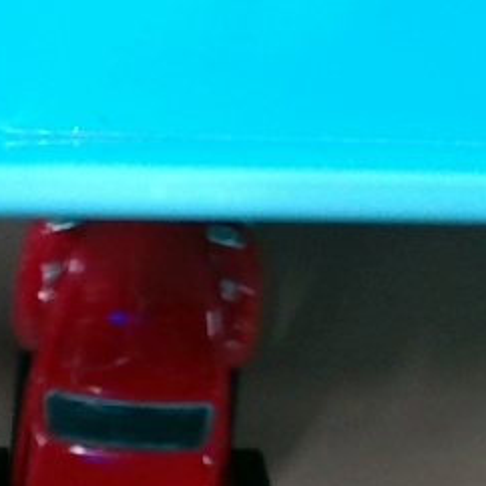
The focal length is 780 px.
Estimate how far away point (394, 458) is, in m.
0.173
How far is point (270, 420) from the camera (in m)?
0.171
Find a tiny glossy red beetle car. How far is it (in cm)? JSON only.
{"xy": [137, 316], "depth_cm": 13.7}
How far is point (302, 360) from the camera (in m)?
0.170
